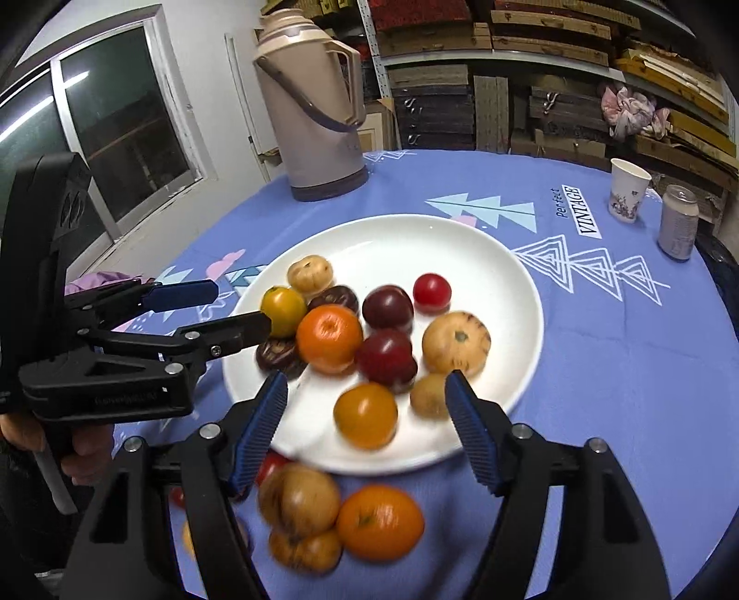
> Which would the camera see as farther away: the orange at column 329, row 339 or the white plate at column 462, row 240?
the white plate
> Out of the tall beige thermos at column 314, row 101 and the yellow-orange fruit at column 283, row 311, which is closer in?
the yellow-orange fruit
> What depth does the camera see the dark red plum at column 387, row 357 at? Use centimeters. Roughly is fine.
about 17cm
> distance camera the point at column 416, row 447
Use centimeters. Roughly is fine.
about 14cm
